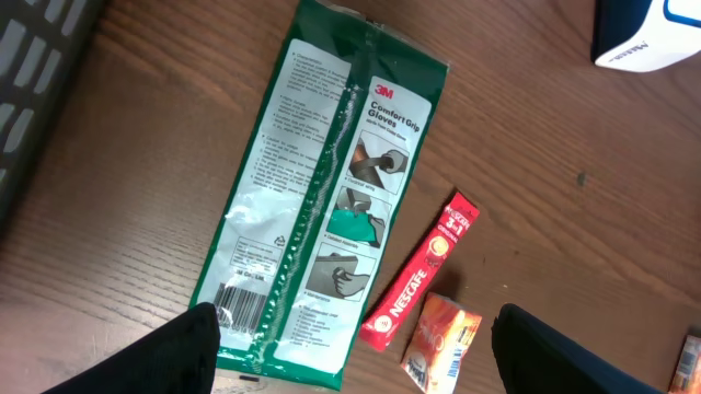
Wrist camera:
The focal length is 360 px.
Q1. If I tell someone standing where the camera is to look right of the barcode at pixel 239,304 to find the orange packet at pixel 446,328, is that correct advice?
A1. yes

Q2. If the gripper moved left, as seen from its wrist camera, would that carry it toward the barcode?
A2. yes

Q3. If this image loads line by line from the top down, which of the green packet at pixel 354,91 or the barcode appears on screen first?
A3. the green packet

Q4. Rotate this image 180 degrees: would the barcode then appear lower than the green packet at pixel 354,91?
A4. no

